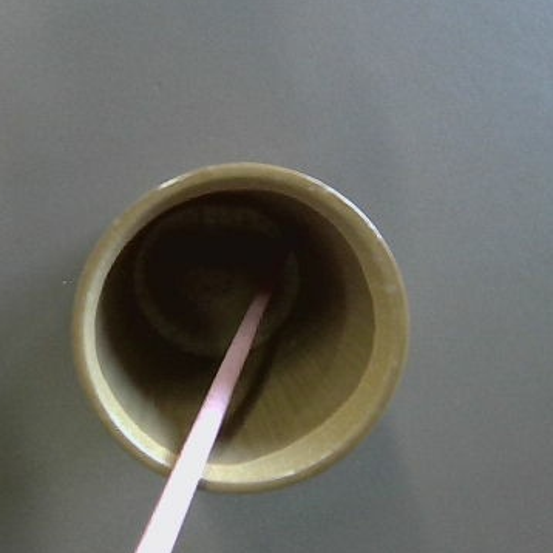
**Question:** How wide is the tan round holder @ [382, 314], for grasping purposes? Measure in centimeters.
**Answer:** 8 cm.

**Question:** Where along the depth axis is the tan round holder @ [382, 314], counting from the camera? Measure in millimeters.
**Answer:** 183 mm.

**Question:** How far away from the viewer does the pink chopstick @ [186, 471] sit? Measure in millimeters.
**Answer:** 176 mm.

